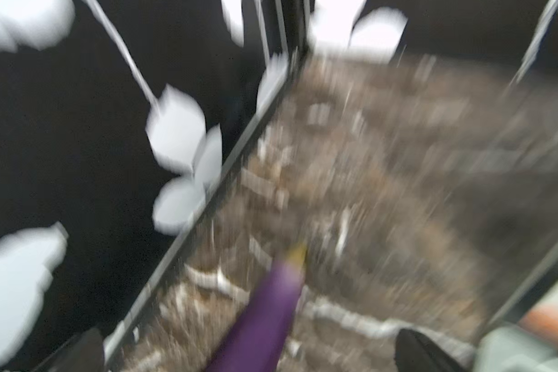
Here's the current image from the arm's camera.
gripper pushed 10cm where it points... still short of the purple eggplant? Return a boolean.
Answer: false
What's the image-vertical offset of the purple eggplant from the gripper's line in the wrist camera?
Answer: You need 12.9cm down.
